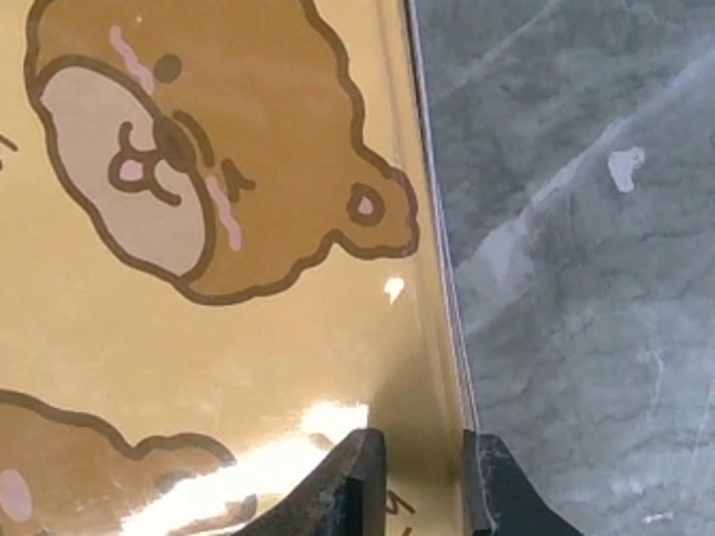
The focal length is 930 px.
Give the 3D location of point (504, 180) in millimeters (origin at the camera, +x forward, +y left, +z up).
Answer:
(203, -33, 19)

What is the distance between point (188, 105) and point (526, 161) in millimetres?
83

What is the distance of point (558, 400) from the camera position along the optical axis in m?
0.208

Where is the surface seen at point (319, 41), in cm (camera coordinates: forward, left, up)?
(14.4, 0.5, 3.4)

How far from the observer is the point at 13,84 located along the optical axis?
0.151m

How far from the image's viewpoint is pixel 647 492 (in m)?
0.207

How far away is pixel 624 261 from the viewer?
0.658ft

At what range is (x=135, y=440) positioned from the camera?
15.8 cm

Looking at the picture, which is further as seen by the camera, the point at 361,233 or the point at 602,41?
the point at 602,41

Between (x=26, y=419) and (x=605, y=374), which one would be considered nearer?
(x=26, y=419)

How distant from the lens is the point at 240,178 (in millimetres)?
147

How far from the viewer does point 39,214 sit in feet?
0.503

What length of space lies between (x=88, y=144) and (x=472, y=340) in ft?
0.316

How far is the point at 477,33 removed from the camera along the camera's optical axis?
19.9cm

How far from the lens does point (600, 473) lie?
0.684 ft

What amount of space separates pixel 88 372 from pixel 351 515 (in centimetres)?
5.7

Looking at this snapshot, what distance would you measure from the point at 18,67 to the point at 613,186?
118 millimetres

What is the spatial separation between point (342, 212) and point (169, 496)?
57 millimetres

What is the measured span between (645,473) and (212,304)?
11.3 centimetres

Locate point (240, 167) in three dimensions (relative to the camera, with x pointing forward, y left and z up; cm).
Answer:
(14.7, 1.8, 1.5)
